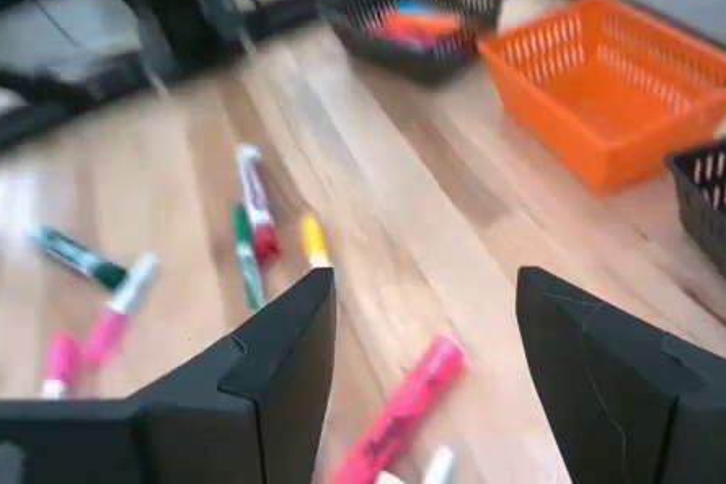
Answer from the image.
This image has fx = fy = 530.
fingertip distance (the pink marker at column 397, row 409) (cm): 18.9
